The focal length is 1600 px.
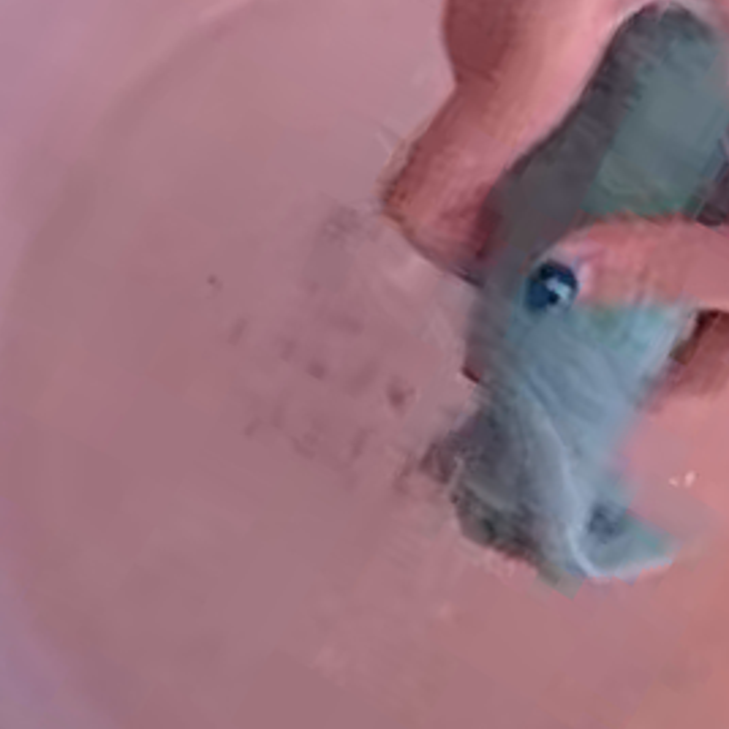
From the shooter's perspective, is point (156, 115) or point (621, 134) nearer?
point (621, 134)

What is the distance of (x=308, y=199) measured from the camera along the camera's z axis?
54.4 centimetres

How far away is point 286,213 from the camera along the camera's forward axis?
21.35 inches

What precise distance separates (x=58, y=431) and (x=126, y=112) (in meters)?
0.107

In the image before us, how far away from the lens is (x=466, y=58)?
0.362m

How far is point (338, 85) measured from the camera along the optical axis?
21.46 inches

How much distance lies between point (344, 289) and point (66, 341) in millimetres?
96

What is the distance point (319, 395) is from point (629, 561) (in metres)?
0.154

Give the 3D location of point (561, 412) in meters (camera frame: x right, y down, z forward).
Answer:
(0.044, 0.011, 0.368)

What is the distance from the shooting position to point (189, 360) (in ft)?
1.743

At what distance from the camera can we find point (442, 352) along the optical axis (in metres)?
0.549

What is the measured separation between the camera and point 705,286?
1.104 feet

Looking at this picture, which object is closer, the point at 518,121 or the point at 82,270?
the point at 518,121

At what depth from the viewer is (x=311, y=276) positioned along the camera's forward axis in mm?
544

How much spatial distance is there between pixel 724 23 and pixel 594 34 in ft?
0.131

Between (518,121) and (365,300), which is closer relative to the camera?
(518,121)

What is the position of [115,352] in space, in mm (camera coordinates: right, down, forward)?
(-82, -4, 524)

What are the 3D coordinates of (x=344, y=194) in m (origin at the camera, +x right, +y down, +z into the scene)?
(-0.007, -0.058, 0.547)

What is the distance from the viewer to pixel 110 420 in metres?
0.521

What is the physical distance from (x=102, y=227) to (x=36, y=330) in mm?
41
